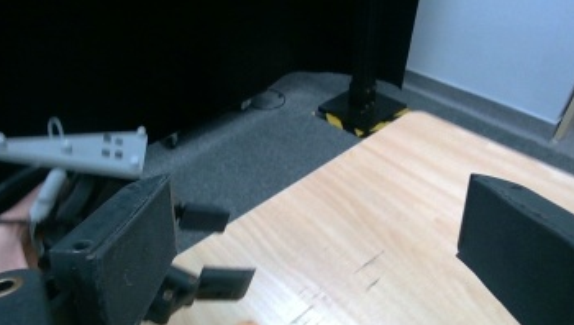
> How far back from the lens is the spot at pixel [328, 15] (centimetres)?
about 159.3 centimetres
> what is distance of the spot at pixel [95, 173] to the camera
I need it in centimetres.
about 20.4 centimetres
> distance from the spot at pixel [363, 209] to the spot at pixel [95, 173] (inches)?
about 12.2 inches
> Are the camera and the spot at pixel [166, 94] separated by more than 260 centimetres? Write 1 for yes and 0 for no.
0
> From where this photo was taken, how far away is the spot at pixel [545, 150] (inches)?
about 53.9 inches
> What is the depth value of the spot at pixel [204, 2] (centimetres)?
about 127.6 centimetres
